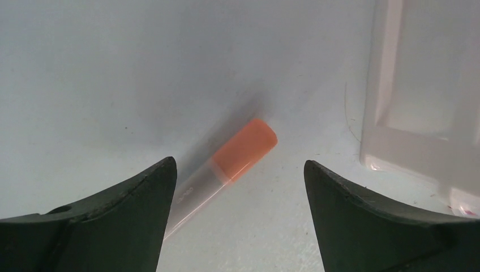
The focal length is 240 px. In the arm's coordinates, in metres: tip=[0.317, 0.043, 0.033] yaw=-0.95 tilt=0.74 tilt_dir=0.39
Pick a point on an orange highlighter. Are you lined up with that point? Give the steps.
Orange highlighter: at (249, 145)
Going straight down, the gripper lands at: (234, 160)
Error right in the image: about 0.010 m
Error up in the image: about 0.010 m
Image right, in the arm's axes = (cos(yaw), sin(yaw)) = (cos(-0.95), sin(-0.95)) = (0.582, -0.813)
Image up, in the arm's axes = (-sin(yaw), cos(yaw)) = (0.813, 0.582)
Move = error right * image right + error up * image up = 0.010 * (0.582, -0.813) + 0.010 * (0.813, 0.582) = (0.014, -0.002) m
Target = tip + move = (0.317, 0.043) + (0.014, -0.002) = (0.331, 0.041) m
Length of the move = sqrt(0.014^2 + (-0.002)^2) = 0.014 m
Lined up (within 0.02 m)? 0.014 < 0.02, so yes
